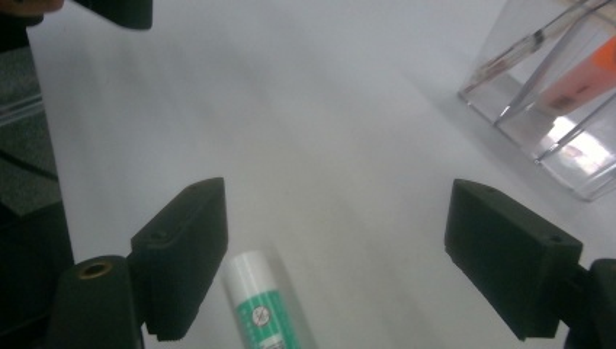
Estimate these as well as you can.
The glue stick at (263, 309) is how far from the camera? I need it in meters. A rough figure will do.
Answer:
The depth is 0.17 meters.
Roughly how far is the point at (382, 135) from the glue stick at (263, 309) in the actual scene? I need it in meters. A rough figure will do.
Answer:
I'd say 0.16 meters.
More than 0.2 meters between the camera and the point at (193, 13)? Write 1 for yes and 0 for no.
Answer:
1
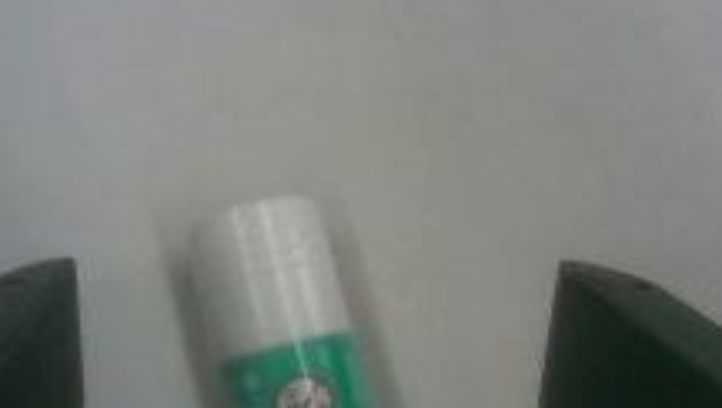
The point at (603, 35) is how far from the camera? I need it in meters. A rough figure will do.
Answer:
The depth is 0.18 meters.
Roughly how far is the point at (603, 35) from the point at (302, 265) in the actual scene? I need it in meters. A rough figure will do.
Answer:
I'd say 0.10 meters.
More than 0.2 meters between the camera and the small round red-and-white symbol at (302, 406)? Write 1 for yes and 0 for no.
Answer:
0
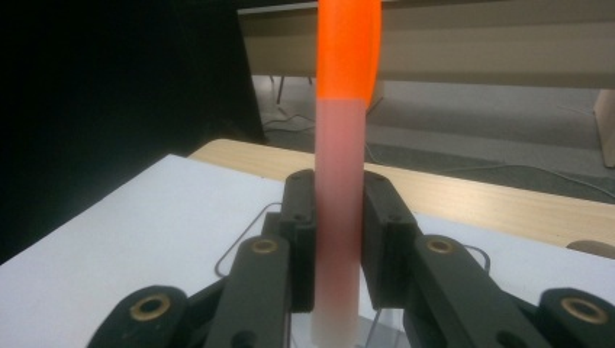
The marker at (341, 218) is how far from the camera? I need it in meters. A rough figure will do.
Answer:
The depth is 0.09 meters.
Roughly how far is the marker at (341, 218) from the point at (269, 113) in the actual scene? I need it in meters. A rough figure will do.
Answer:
I'd say 2.22 meters.
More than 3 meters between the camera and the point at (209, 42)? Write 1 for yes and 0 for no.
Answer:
0
